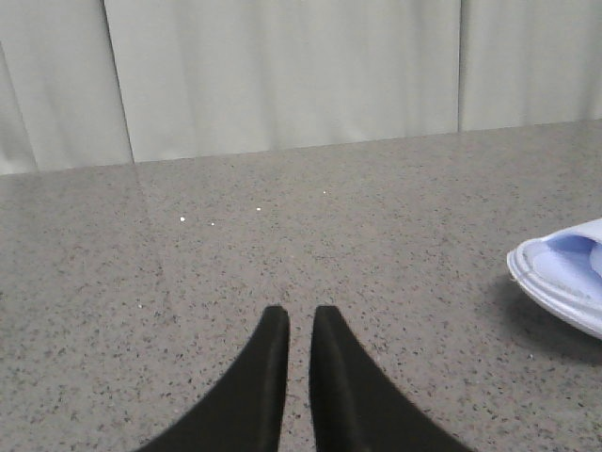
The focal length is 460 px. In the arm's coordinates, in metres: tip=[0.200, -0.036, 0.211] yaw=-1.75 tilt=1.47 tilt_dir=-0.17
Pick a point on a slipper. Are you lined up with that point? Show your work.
Slipper: at (557, 267)
Going straight down, the gripper lands: below the image
Error right in the image ≈ 0.136 m
Error up in the image ≈ 0.121 m
Image right, in the arm's axes = (cos(yaw), sin(yaw)) = (cos(-1.75), sin(-1.75)) = (-0.178, -0.984)
Image up, in the arm's axes = (-sin(yaw), cos(yaw)) = (0.984, -0.178)
Move = error right × image right + error up × image up = 0.136 × (-0.178, -0.984) + 0.121 × (0.984, -0.178) = (0.095, -0.155) m
New position = tip + move = (0.200, -0.036) + (0.095, -0.155) = (0.295, -0.191) m
Length of the move = √(0.095² + (-0.155)²) = 0.182 m
Lined up (within 0.02 m)? 0.182 ≥ 0.02, so no
